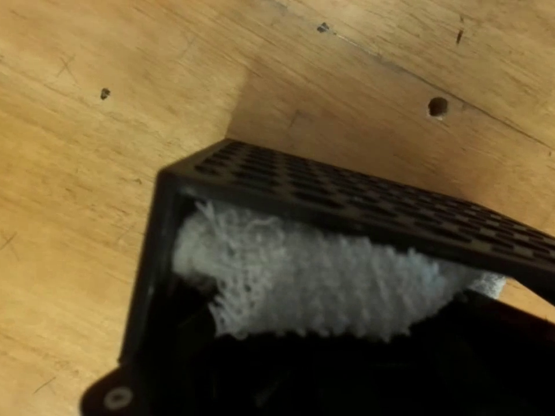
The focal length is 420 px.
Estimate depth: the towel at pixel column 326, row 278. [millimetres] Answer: 101
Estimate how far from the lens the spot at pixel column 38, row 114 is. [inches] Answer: 8.5
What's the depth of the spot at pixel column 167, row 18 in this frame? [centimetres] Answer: 20.7
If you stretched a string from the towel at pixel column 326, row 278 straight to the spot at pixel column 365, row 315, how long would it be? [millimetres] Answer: 13
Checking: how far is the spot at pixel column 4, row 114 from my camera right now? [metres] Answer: 0.215
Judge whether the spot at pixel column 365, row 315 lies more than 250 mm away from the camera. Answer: No
